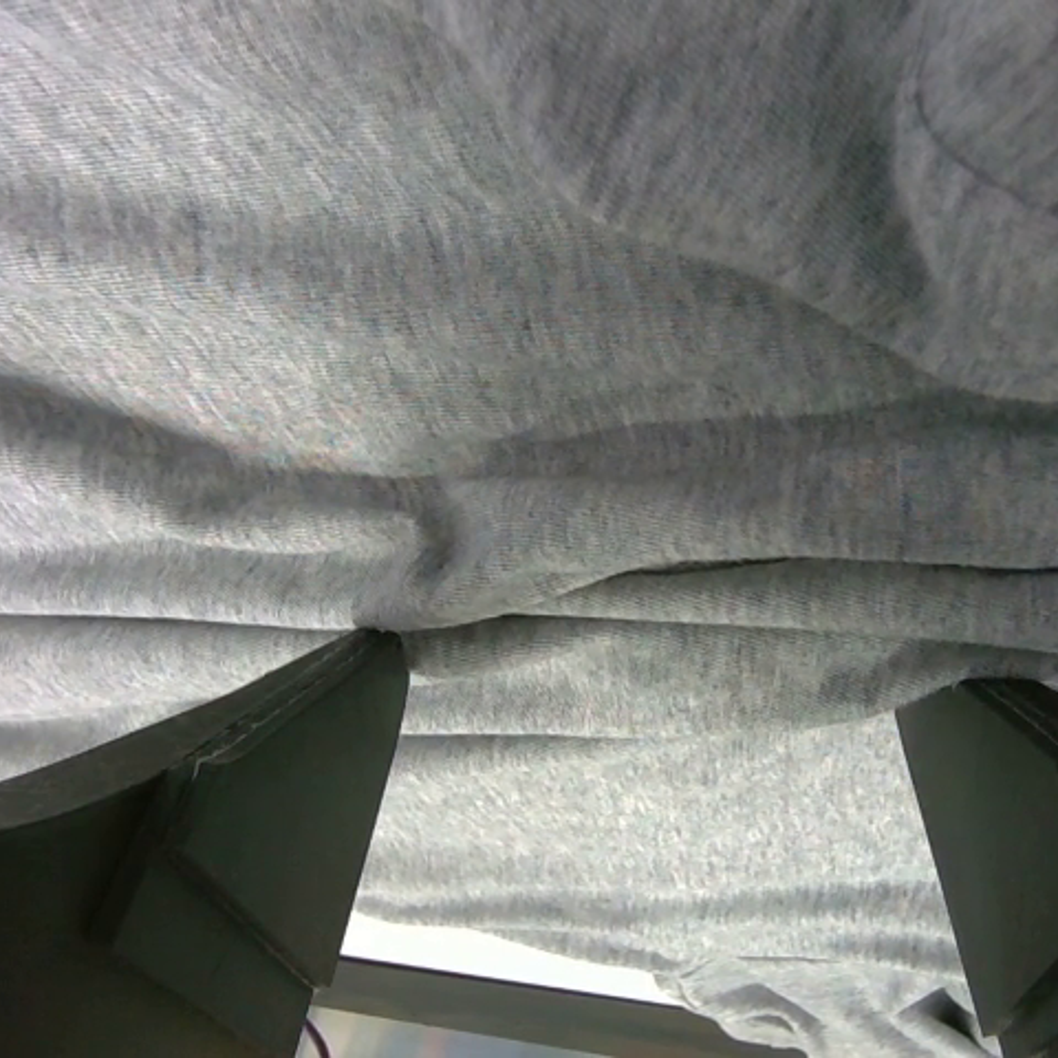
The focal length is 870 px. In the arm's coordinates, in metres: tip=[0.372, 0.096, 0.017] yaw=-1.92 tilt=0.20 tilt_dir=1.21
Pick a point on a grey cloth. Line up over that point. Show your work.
Grey cloth: pixel (748, 373)
Where the gripper would land: (630, 635)
Gap right in the picture ≈ 0.014 m
Gap up in the picture ≈ 0.060 m
Picture right, in the arm's axes = (cos(yaw), sin(yaw)) = (cos(-1.92), sin(-1.92)) = (-0.342, -0.940)
Picture up, in the arm's axes = (-sin(yaw), cos(yaw)) = (0.940, -0.342)
Move = gap right × picture right + gap up × picture up = 0.014 × (-0.342, -0.940) + 0.060 × (0.940, -0.342) = (0.052, -0.034) m
Goal = tip + move = (0.372, 0.096) + (0.052, -0.034) = (0.424, 0.062) m
Distance to move = √(0.052² + (-0.034)²) = 0.062 m
Already lined up (within 0.02 m)? 0.062 ≥ 0.02, so no
